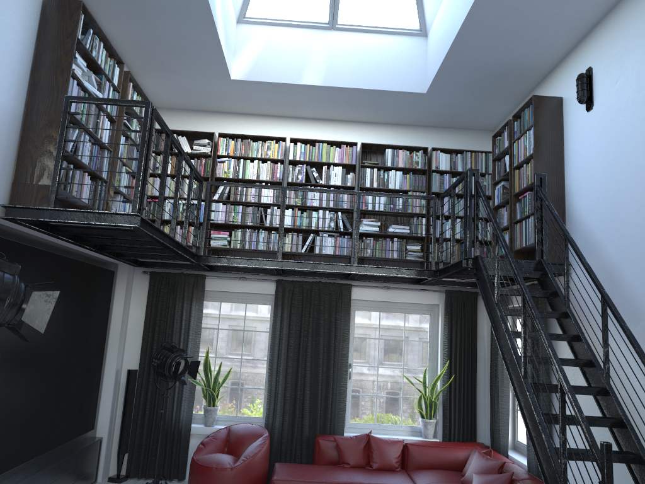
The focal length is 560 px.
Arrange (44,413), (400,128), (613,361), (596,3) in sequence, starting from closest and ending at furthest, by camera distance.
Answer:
(613,361) < (596,3) < (44,413) < (400,128)

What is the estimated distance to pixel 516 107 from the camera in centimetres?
662

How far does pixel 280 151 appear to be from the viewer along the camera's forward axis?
7.01 metres

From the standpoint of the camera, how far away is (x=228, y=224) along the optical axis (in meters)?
6.81

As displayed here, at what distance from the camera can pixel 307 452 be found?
6.48 m

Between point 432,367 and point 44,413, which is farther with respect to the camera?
point 432,367

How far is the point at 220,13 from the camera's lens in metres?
5.38

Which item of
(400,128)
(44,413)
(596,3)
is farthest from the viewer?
(400,128)

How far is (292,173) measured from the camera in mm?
6947

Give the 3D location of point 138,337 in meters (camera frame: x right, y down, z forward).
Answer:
(-2.23, 1.43, 6.77)

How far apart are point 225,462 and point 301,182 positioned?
3272 millimetres

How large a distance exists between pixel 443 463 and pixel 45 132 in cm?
518

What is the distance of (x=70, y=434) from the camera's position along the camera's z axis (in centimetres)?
558

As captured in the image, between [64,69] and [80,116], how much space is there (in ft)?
1.31

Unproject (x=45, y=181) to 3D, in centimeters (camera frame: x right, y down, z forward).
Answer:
(-196, -27, 396)

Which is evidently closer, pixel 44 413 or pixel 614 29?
pixel 614 29

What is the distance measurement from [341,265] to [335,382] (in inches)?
61.7

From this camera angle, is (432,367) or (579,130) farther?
(432,367)

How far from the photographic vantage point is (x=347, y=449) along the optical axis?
19.9 ft

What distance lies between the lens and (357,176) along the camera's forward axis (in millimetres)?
7246

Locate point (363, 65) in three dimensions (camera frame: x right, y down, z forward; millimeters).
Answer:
(474, -1767, 6416)

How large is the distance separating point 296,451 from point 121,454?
198cm

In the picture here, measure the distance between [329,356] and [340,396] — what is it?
0.48 meters
